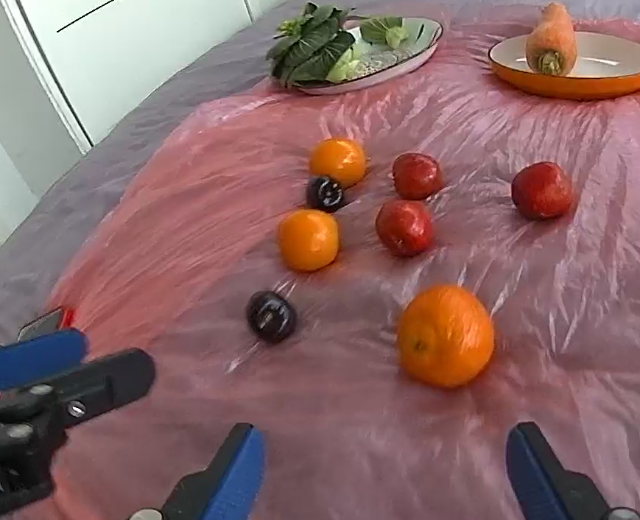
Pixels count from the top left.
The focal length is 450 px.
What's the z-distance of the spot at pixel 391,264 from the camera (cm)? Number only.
24.9
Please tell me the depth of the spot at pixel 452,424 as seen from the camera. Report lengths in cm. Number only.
16.6
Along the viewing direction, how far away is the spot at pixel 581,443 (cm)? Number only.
13.9
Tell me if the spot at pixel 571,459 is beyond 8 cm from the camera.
yes
